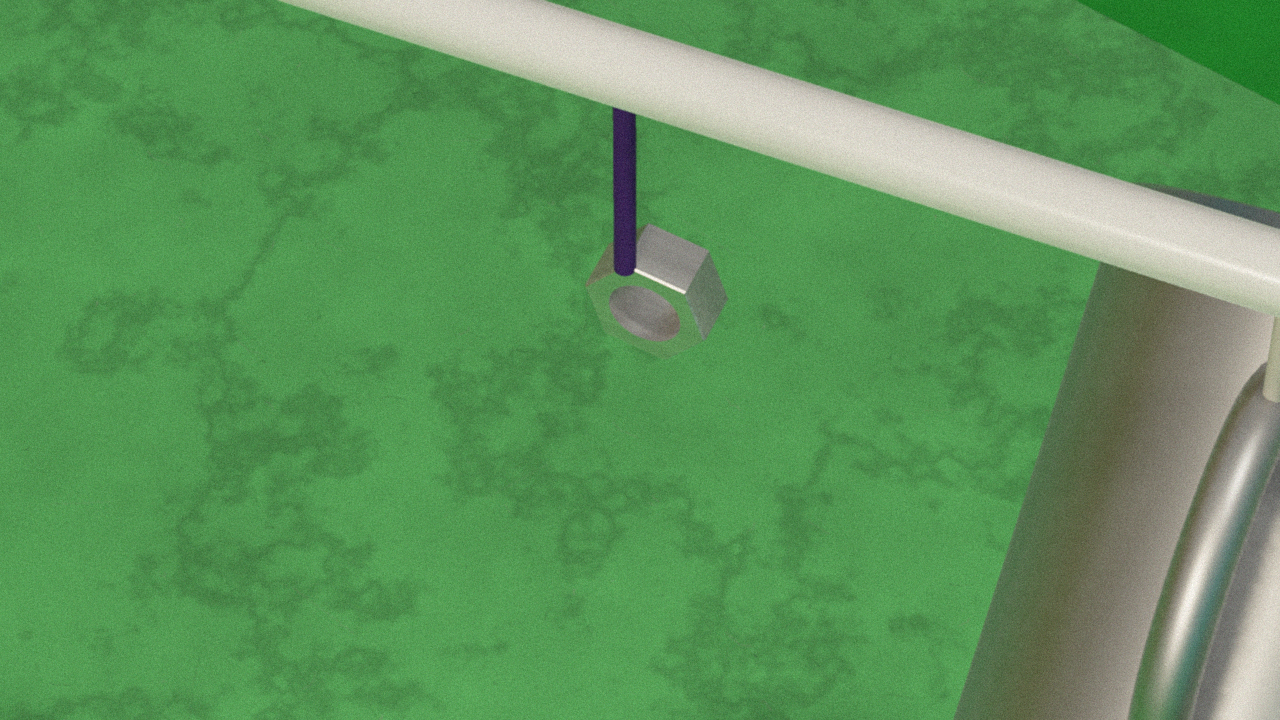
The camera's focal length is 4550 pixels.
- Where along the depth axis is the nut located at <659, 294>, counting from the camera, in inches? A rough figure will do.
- 30 inches
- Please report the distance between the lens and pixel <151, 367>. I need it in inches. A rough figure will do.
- 46 inches
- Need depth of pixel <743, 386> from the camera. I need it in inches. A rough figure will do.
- 46 inches
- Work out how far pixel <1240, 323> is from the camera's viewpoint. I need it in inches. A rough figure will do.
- 29 inches
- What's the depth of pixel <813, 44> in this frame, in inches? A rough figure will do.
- 49 inches
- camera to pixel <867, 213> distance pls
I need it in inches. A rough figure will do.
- 48 inches
